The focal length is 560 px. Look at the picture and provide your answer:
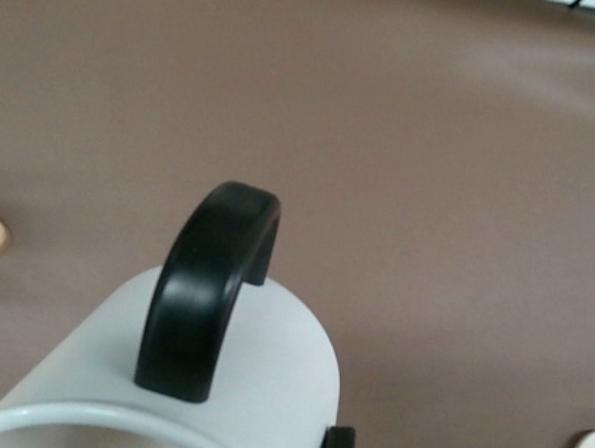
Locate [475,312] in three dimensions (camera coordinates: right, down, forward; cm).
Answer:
(16.6, 8.2, 50.2)

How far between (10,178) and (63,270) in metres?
0.09

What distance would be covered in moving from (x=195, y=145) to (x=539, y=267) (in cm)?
34.1

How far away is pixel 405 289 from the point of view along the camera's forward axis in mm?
497

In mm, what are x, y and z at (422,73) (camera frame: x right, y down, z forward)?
(122, -145, 543)

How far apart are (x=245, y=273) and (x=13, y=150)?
425 millimetres

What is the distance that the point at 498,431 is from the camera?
48.1cm

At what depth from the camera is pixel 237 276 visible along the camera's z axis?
0.374 ft

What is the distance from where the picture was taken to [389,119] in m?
0.53

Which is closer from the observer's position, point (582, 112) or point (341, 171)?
point (341, 171)

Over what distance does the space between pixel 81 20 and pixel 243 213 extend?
1.478ft

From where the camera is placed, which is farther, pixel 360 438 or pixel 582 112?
pixel 582 112

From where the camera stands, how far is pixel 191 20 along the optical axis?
52.0 cm

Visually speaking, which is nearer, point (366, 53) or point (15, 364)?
point (15, 364)

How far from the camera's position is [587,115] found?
0.56 m

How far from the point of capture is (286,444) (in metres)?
0.12

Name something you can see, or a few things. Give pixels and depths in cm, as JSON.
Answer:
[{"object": "black loop handle", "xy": [205, 287], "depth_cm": 11.1}]

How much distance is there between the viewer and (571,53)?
57.3cm
